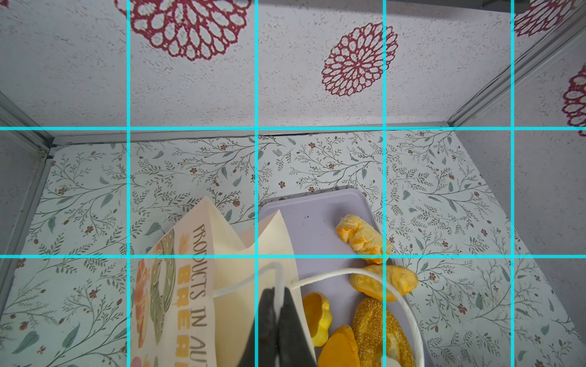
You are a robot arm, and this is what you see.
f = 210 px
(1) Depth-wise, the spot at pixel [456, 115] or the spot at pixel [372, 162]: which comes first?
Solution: spot at pixel [372, 162]
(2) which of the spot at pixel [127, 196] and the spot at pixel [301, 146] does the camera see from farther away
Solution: spot at pixel [301, 146]
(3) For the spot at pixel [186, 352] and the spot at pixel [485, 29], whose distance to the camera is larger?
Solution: spot at pixel [485, 29]
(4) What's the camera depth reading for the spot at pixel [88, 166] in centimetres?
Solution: 45.8
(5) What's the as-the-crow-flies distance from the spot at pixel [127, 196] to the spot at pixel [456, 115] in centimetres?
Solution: 99.8
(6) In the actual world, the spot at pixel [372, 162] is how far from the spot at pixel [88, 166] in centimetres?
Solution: 69.4
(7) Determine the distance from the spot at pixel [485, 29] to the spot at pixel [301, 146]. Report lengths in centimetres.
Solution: 47.0
